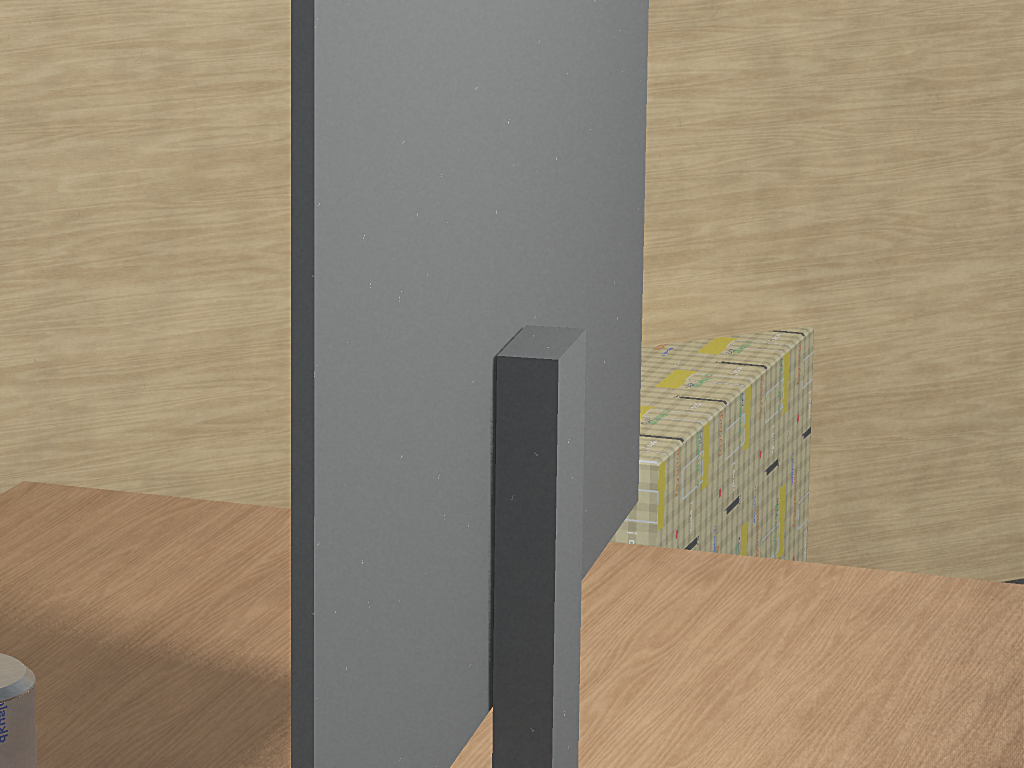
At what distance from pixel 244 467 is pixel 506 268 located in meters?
2.911

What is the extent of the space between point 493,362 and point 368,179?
0.231 metres

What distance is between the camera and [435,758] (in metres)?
1.553

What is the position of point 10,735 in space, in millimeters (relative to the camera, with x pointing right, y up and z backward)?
(-215, -151, -1736)

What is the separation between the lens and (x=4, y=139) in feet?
14.051

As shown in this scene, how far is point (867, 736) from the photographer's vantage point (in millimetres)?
2023

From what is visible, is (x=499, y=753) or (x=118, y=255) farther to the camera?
(x=118, y=255)

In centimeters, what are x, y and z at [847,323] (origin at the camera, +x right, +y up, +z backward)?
(40.6, 7.3, -489.1)

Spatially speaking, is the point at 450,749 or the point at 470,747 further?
the point at 470,747

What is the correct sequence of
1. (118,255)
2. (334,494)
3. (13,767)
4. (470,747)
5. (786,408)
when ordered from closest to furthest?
(334,494)
(13,767)
(470,747)
(118,255)
(786,408)

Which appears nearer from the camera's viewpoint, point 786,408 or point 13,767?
point 13,767

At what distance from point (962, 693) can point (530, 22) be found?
0.591 metres

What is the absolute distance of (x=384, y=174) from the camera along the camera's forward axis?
1.413 metres

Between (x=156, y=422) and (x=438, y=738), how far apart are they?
2915 mm

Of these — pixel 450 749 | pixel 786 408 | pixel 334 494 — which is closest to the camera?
pixel 334 494

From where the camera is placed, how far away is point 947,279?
495.3 cm

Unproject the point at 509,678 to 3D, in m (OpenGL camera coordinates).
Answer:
(-0.001, -0.119, -1.640)

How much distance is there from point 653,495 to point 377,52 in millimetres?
2882

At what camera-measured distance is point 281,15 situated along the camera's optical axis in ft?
14.487

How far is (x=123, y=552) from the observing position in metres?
2.320

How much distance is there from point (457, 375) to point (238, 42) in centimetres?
288.6

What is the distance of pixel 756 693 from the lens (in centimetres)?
208.6

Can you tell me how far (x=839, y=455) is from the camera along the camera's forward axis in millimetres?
4929
